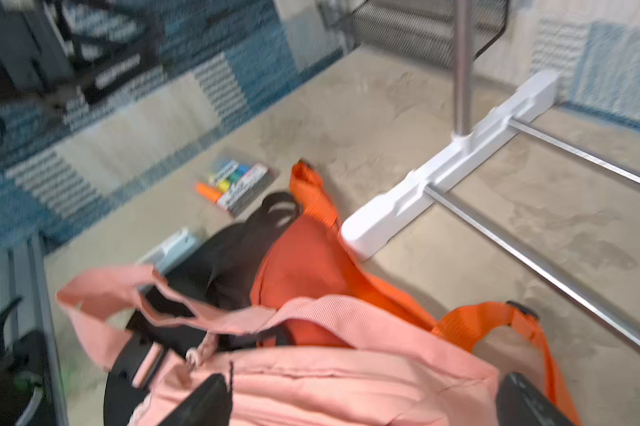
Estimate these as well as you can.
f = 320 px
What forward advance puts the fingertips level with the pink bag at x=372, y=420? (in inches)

approximately 2.6 in

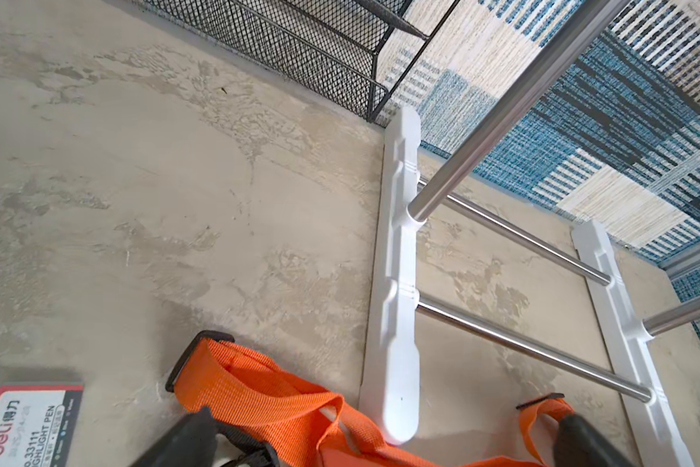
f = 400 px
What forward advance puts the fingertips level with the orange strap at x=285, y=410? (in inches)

approximately 4.0 in

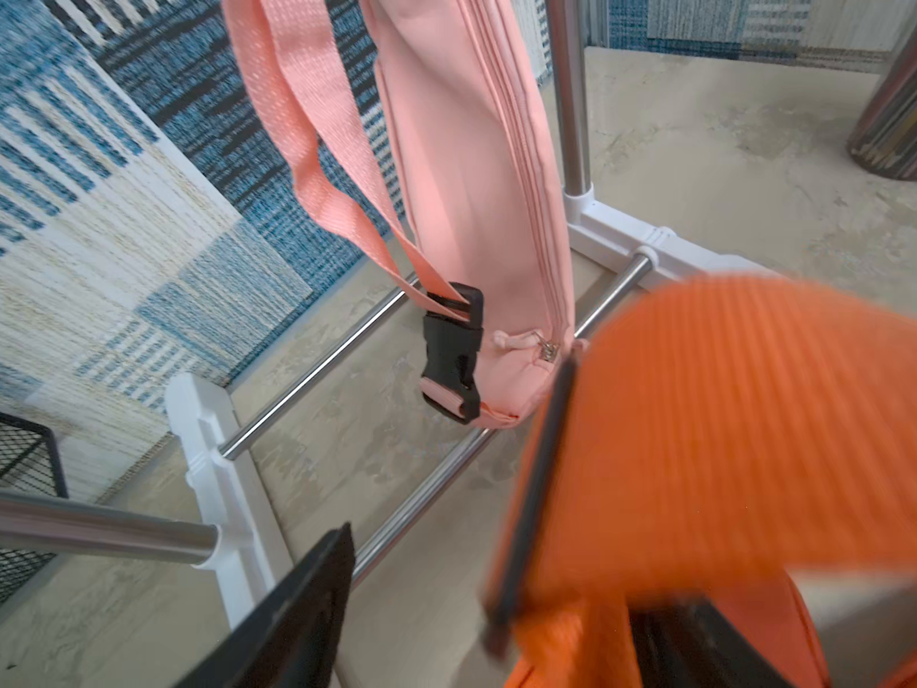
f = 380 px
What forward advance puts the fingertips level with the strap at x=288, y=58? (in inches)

approximately 4.0 in

